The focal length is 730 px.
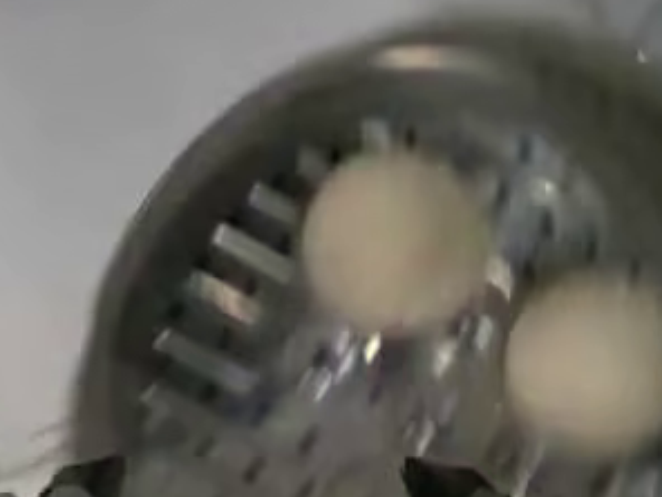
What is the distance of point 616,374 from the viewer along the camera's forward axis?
0.314m

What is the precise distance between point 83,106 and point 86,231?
0.077m

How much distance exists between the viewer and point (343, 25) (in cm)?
48.4

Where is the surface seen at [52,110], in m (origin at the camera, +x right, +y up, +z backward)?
(-0.172, 0.085, -0.439)

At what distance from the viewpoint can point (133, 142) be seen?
45.0 centimetres

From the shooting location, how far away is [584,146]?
34.8 centimetres

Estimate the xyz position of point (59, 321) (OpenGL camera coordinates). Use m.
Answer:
(-0.169, -0.045, -0.435)

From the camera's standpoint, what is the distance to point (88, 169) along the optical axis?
0.443 meters

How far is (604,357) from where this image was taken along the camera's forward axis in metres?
0.315

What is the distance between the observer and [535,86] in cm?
33.3

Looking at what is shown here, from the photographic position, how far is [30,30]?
17.24 inches

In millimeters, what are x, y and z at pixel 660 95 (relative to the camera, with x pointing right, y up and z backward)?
(127, 59, -309)

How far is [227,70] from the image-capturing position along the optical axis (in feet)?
1.528
